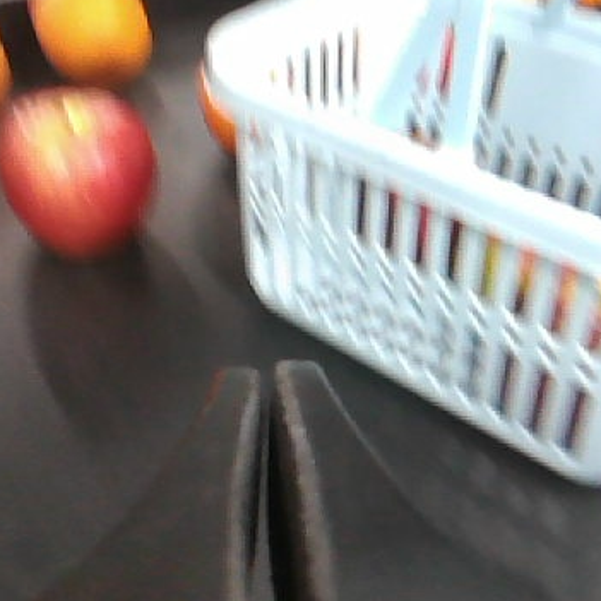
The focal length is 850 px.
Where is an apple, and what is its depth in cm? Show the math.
Pixel: (72, 148)
Edges: (5, 190), (154, 152)
Size in the image = √((154 - 5)² + (190 - 152)²) = 154 px
True size ≈ 9.1 cm
Distance = focal length · true size / size in the image = 850 · 9.1 / 154 = 50.2 cm
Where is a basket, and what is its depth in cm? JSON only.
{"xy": [514, 199], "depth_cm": 31.7}
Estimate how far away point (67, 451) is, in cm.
41.0
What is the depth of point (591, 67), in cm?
46.9
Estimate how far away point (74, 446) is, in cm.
41.2
